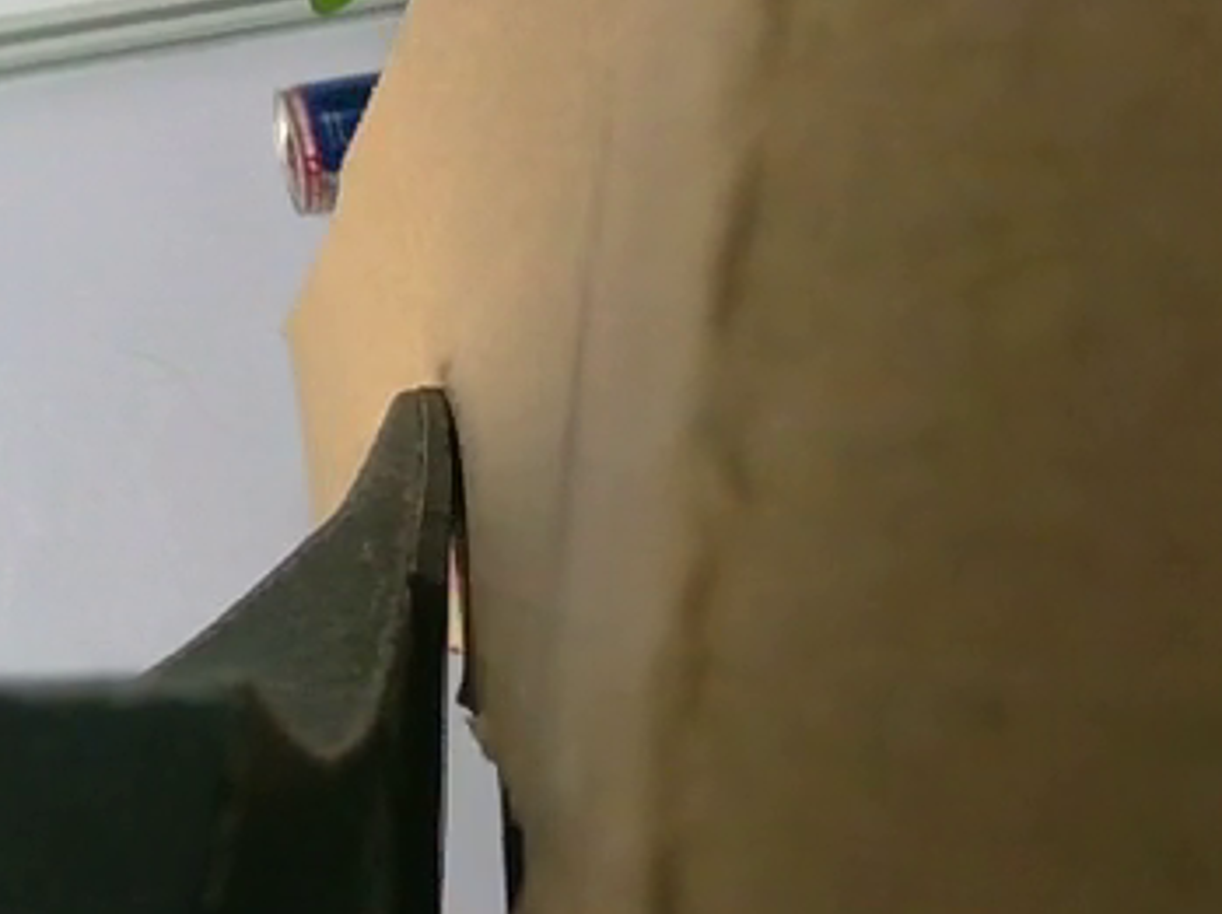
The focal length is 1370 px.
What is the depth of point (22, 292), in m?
0.81
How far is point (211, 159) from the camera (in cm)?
86.0
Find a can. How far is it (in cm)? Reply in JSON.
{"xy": [313, 120], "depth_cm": 52.5}
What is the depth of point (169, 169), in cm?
85.3
